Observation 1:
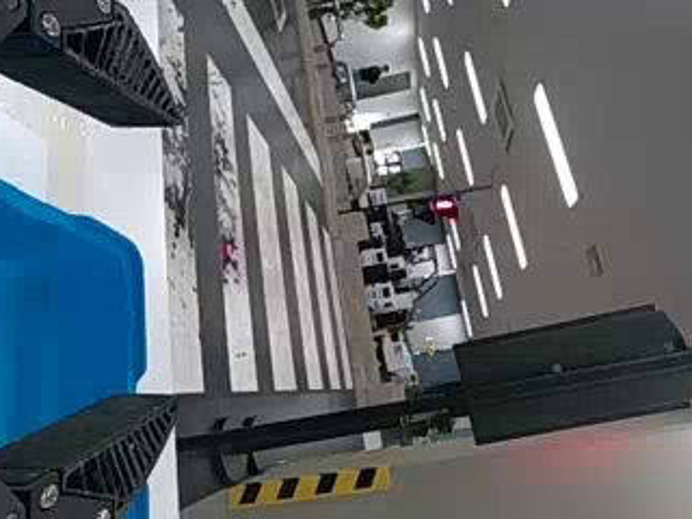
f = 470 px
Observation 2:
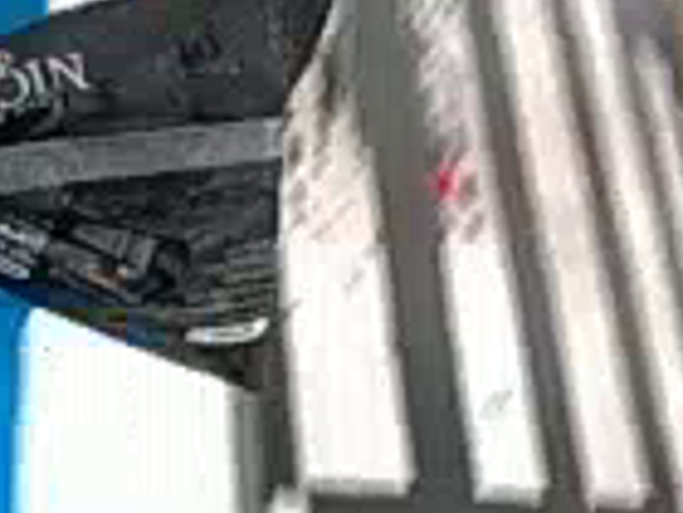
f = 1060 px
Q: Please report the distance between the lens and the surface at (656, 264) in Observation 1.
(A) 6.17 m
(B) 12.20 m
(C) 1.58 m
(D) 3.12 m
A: D
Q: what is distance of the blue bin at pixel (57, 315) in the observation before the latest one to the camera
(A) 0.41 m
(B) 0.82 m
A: A
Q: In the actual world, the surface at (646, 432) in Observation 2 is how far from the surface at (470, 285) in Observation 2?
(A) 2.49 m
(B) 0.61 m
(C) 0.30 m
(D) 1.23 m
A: D
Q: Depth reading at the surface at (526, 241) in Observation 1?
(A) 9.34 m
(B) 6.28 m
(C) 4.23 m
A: B
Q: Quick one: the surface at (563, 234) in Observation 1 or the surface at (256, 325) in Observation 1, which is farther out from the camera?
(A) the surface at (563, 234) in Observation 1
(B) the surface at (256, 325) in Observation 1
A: A
